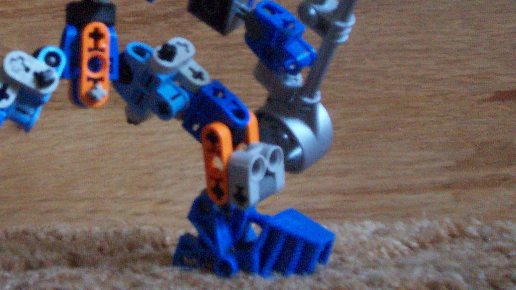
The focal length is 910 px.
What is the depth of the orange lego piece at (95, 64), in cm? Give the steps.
Endpoints: (93, 21), (93, 107)
Physical size ≈ 2.4 cm
Apparent size = 107 − 21 = 86 px
Distance = focal length × physical size ÷ apparent size = 910 × 2.4 ÷ 86 = 25.4 cm
